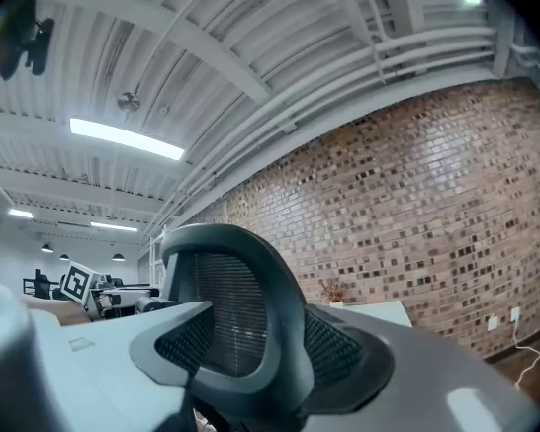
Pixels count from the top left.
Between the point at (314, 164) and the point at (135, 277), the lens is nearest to the point at (314, 164).
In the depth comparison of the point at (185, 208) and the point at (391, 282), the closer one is the point at (391, 282).
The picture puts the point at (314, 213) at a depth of 1.38 m.
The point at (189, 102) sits 1.38 m from the camera.
